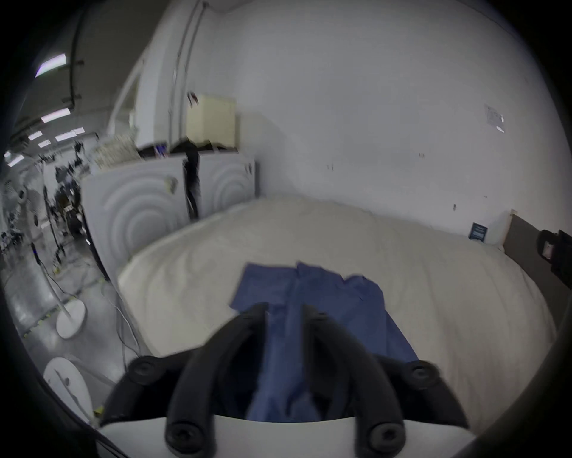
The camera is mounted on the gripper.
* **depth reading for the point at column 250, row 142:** 140.7 centimetres
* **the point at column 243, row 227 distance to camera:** 70.9 centimetres
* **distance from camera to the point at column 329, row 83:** 91.6 centimetres
